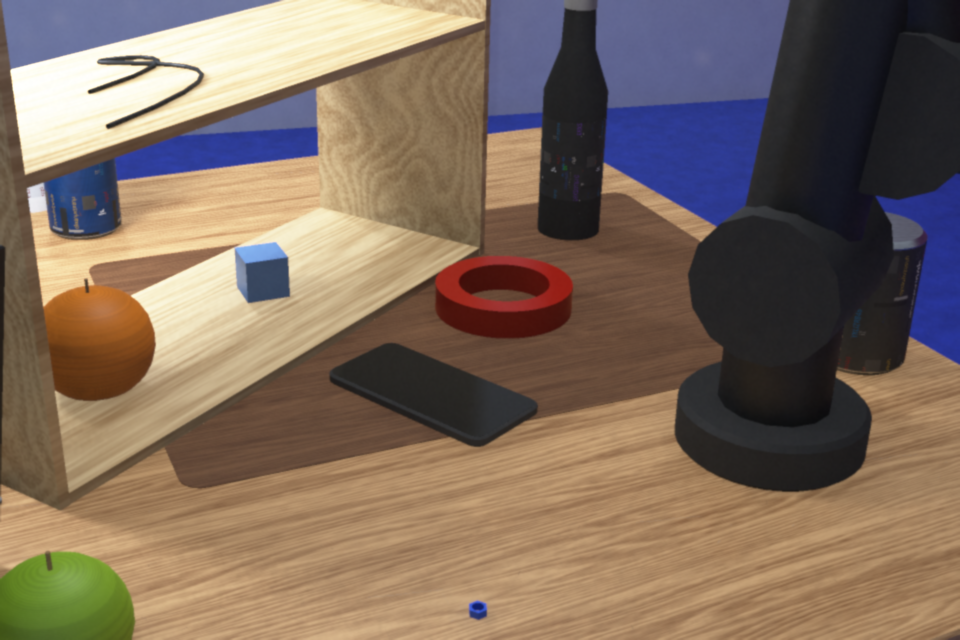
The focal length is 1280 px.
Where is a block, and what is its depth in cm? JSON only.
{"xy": [262, 272], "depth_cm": 104.6}
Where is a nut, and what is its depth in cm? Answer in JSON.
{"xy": [475, 607], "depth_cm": 71.3}
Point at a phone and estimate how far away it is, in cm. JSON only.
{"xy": [434, 394], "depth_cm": 91.9}
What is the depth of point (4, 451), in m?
0.800
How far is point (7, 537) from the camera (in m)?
0.766
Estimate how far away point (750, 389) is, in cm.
83.5
